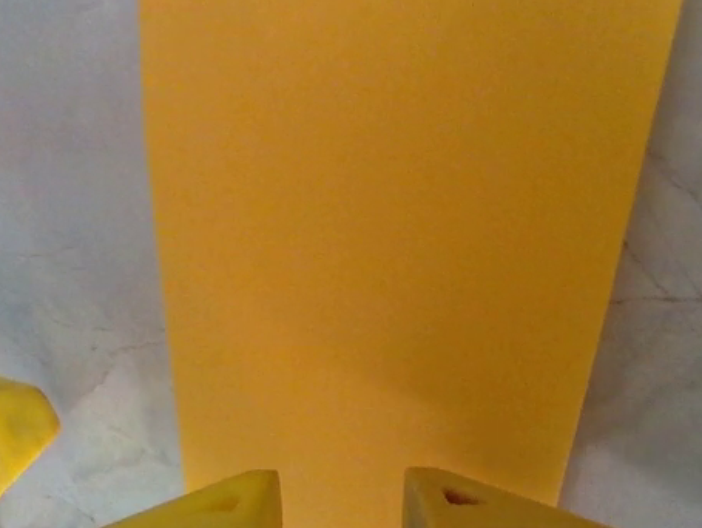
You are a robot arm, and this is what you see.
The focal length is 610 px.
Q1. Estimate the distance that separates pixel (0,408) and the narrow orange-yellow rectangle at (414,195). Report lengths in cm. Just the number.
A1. 14

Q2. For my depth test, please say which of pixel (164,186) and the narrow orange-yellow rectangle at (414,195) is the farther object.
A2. pixel (164,186)

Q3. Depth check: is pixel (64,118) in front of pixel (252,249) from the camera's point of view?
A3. no

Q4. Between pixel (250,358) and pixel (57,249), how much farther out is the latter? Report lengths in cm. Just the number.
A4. 4

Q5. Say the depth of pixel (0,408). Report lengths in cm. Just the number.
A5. 17

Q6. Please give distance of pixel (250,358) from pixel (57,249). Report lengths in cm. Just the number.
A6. 8

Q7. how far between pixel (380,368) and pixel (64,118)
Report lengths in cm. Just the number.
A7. 11

